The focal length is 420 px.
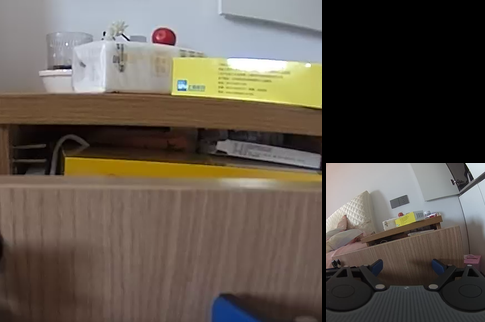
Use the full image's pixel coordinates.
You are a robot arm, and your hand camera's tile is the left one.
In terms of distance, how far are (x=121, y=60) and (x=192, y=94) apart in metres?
0.080

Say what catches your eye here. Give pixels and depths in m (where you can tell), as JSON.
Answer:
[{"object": "yellow box", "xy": [250, 82], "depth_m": 0.381}, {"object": "red ball", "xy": [164, 36]}, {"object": "white packet", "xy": [272, 154], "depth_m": 0.430}, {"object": "glass", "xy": [67, 49]}, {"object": "tissue pack", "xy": [117, 74], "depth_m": 0.415}]

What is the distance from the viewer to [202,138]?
0.446 metres

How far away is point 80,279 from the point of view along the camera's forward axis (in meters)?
0.137

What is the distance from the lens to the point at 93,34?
751 mm

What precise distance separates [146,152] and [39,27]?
0.461m

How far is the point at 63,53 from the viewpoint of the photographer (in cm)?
61.7

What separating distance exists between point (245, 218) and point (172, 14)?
0.707m

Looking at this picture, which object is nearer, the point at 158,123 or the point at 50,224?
the point at 50,224

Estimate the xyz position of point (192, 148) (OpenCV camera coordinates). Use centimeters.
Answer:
(3.4, -1.3, 44.1)

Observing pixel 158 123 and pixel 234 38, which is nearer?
pixel 158 123

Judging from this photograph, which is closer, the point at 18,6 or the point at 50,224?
the point at 50,224

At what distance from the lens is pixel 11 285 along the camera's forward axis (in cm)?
13.3

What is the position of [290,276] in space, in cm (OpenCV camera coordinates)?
(5.2, 4.3, 15.1)

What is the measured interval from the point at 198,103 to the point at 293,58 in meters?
0.607

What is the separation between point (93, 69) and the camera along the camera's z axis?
427mm

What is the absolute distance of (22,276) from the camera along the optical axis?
133mm

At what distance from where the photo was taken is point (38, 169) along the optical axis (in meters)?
0.368
